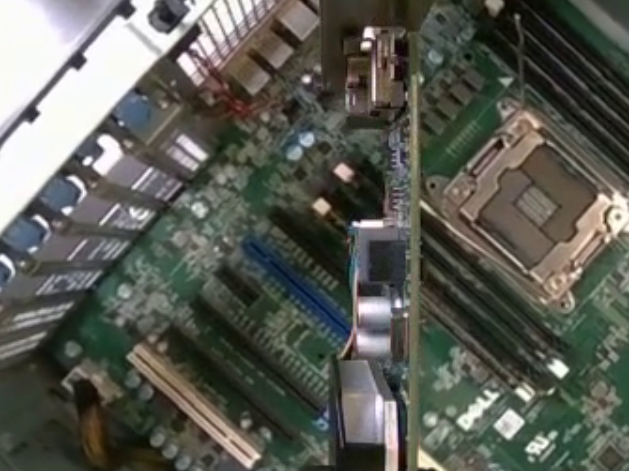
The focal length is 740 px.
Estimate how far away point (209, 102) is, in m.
0.362
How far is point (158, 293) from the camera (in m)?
0.389
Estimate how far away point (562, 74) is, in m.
0.385
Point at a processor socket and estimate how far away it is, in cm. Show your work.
Pixel: (534, 199)
Edge pixels: (479, 152), (595, 256)
Apparent size = √((595 - 479)² + (256 - 152)²) = 156 px
Actual size ≈ 8.1 cm
Distance = focal length × actual size / apparent size = 740 × 8.1 / 156 = 38.4 cm
